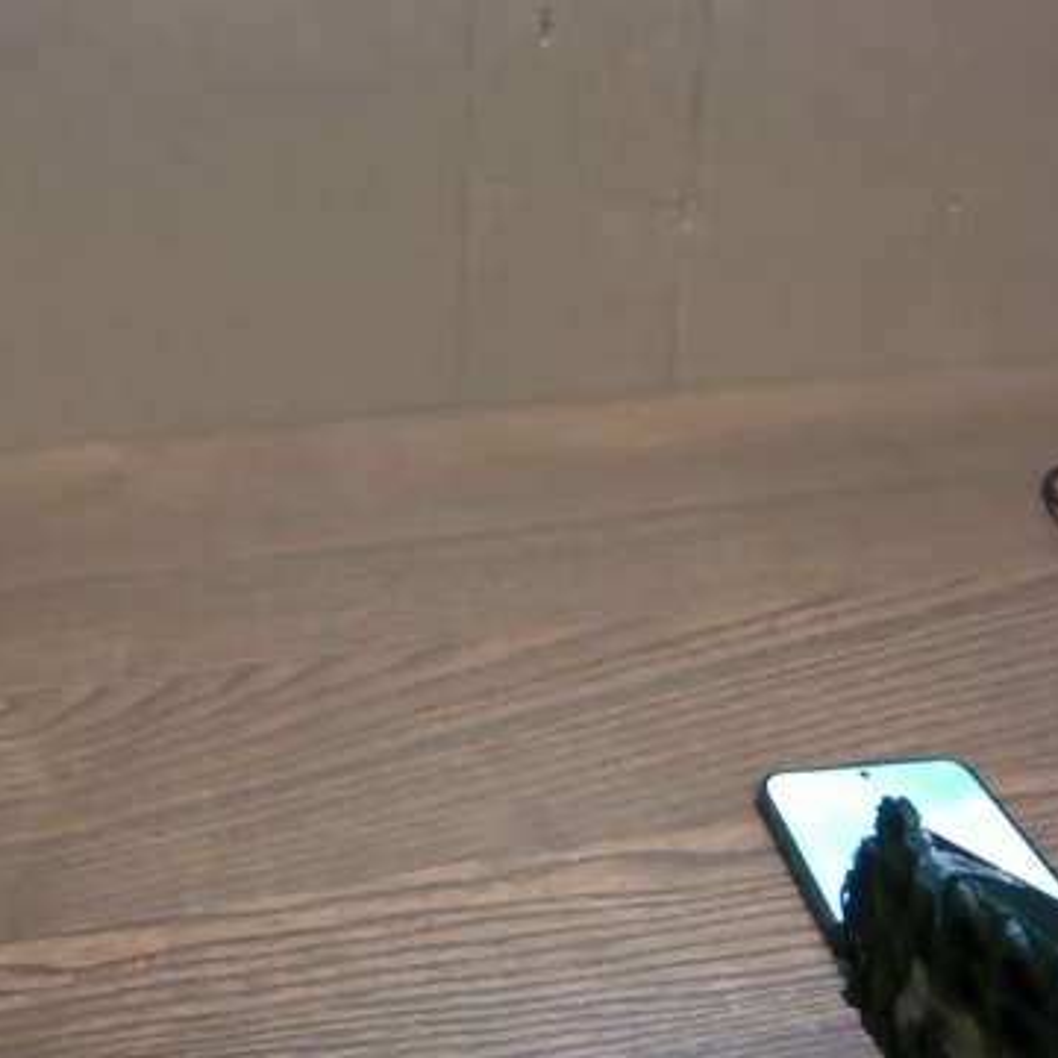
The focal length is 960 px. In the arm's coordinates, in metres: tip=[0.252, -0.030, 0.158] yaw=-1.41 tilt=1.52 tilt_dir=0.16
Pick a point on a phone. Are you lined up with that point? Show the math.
Phone: at (815, 803)
Going straight down, the gripper lands: below the image
Error right in the image ≈ 0.132 m
Error up in the image ≈ 0.166 m
Image right, in the arm's axes = (cos(yaw), sin(yaw)) = (cos(-1.41), sin(-1.41)) = (0.160, -0.987)
Image up, in the arm's axes = (-sin(yaw), cos(yaw)) = (0.987, 0.160)
Move = error right × image right + error up × image up = 0.132 × (0.160, -0.987) + 0.166 × (0.987, 0.160) = (0.185, -0.104) m
Target = tip + move = (0.252, -0.030) + (0.185, -0.104) = (0.437, -0.134) m
Distance to move = √(0.185² + (-0.104)²) = 0.212 m
Lined up (within 0.02 m)? 0.212 ≥ 0.02, so no
